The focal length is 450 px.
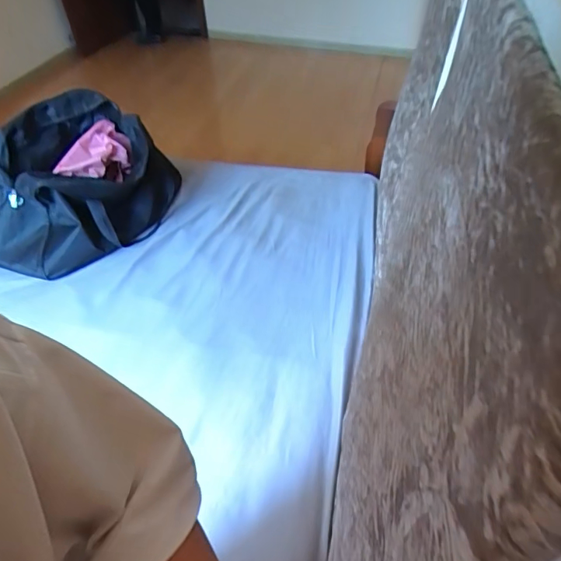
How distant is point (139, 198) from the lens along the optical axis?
144.0cm

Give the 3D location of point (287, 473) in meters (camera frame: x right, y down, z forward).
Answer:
(0.013, 0.379, 0.849)

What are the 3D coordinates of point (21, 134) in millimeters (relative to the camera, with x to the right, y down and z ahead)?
(-781, -433, 1484)

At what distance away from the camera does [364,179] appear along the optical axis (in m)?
1.572

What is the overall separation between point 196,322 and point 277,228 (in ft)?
1.354

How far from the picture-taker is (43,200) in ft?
4.331

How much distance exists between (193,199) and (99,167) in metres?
0.300

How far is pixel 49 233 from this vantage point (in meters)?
1.362

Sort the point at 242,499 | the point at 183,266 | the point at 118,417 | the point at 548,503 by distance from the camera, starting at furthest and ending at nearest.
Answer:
the point at 183,266 → the point at 242,499 → the point at 118,417 → the point at 548,503

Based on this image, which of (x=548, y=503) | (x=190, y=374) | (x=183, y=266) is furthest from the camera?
(x=183, y=266)

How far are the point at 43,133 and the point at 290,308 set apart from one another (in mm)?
1019

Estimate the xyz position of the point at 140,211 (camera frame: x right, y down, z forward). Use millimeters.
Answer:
(-422, -202, 1433)

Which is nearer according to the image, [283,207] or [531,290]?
[531,290]

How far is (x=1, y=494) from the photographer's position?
22.4 centimetres

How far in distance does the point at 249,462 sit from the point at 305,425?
13.8 cm

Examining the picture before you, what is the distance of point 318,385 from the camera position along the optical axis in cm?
100.6

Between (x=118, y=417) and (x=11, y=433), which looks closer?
(x=11, y=433)

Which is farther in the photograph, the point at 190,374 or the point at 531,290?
the point at 190,374

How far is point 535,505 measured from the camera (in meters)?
0.127

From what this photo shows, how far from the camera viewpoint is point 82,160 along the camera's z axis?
1515 mm

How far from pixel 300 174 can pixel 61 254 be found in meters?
0.809

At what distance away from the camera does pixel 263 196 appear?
61.11 inches

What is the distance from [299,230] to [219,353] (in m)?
0.525
